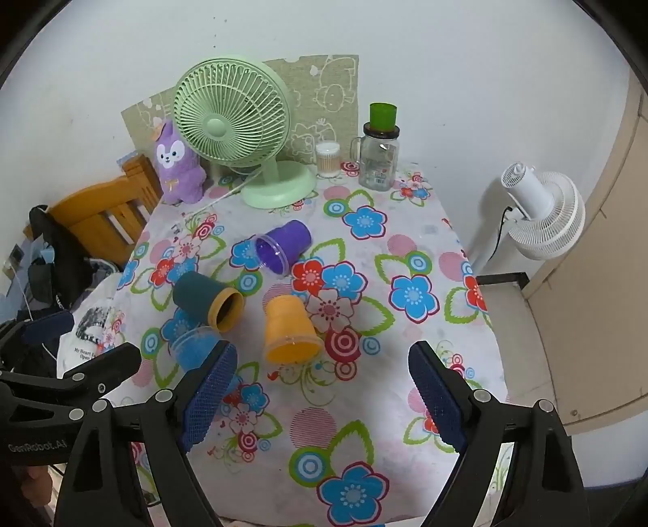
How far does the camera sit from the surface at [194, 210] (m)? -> 0.522 metres.
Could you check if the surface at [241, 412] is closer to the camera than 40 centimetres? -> Yes.
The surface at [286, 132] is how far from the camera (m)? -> That's 0.337 metres.
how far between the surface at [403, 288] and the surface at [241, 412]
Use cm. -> 29.4 centimetres or so.
